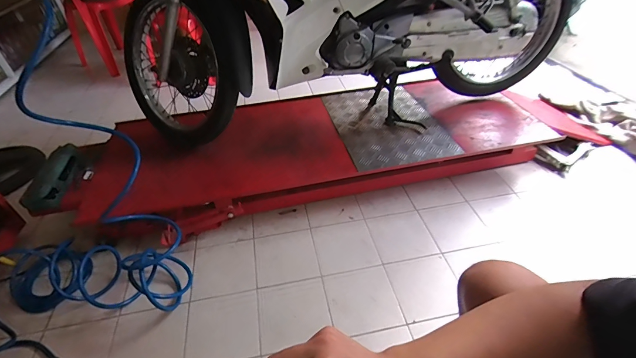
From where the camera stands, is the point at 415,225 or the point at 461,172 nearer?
the point at 415,225

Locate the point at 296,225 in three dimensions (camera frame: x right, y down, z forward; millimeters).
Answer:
(-76, 164, 1199)

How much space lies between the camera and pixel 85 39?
227.0cm

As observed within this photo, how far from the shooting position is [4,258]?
1.059 metres

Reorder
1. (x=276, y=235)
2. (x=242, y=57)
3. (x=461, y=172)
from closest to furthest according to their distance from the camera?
(x=242, y=57) → (x=276, y=235) → (x=461, y=172)

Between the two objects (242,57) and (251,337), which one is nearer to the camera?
(251,337)

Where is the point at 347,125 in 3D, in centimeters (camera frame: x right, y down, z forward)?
(11.9, -21.6, 135.9)

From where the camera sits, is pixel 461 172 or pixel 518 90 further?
pixel 518 90

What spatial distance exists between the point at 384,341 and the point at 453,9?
1.101 metres

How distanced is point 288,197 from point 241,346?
533mm

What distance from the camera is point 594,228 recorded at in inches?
47.97

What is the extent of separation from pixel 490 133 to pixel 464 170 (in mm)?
175

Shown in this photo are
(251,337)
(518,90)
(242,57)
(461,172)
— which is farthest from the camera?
(518,90)

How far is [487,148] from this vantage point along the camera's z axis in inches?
49.11

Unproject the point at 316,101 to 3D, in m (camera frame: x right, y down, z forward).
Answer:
(-0.006, -0.340, 1.488)

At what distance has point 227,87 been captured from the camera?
1.099m

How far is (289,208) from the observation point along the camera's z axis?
126.0 centimetres

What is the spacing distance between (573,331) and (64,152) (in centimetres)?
144.8

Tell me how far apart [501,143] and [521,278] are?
3.075 feet

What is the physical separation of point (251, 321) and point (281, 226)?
348 mm

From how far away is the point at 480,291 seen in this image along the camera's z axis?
44.9 cm

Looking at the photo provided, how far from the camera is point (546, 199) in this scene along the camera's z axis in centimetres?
131.9

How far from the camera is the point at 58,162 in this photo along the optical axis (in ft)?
3.715
